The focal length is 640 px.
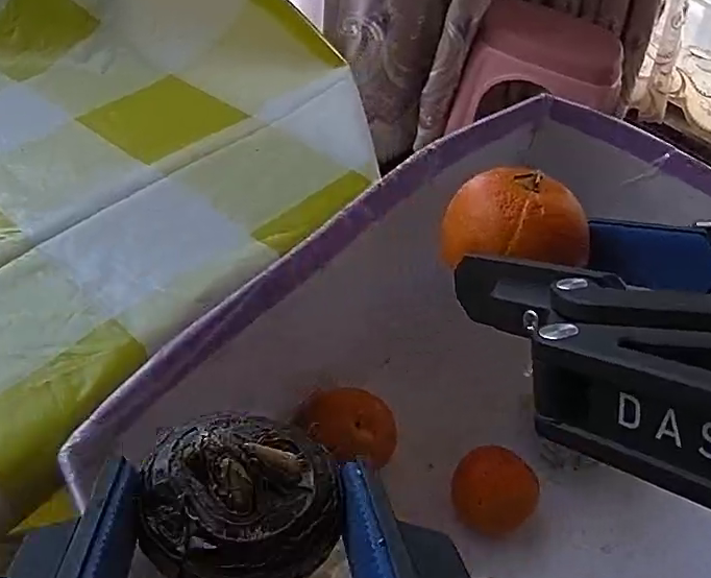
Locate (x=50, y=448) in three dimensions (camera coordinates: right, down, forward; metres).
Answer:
(-0.079, 0.042, 0.152)

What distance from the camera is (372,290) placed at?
0.27 m

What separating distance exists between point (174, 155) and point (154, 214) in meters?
0.04

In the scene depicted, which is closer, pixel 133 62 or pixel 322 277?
pixel 322 277

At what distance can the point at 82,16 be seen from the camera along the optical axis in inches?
11.61

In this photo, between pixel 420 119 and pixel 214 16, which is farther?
pixel 420 119

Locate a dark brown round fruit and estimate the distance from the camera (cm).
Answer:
(238, 508), 10.9 cm

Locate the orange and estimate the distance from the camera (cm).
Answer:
(514, 216), 16.9 cm

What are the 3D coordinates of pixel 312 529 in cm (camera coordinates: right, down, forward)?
(-0.7, 4.4, 11.1)

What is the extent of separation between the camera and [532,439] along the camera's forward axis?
11.97 inches

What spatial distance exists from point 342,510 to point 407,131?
1193 mm

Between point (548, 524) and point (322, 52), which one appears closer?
point (548, 524)

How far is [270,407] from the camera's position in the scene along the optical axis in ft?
0.78

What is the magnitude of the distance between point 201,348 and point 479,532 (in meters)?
0.16

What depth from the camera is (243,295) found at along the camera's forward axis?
188 mm

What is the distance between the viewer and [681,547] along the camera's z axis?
269mm

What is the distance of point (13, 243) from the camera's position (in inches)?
7.77

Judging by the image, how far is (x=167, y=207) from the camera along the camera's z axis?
0.726 feet

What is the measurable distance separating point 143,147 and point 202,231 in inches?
2.35
